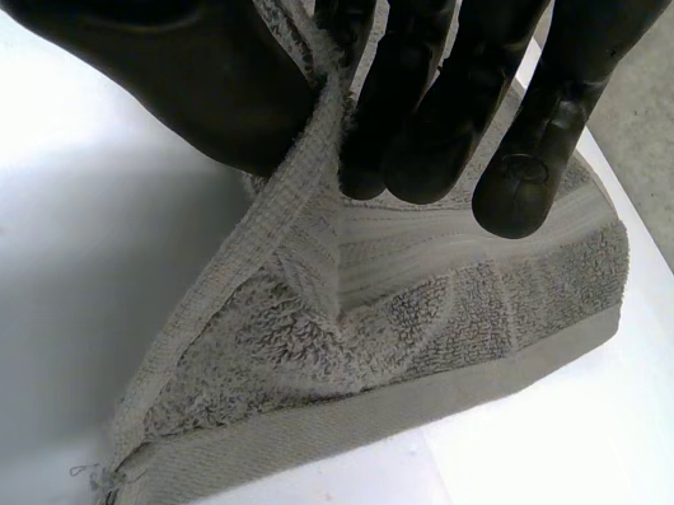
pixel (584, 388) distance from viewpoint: 30 cm
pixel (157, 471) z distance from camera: 13 cm
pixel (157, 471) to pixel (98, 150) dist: 10 cm
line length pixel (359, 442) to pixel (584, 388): 19 cm
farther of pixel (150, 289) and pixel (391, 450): pixel (391, 450)
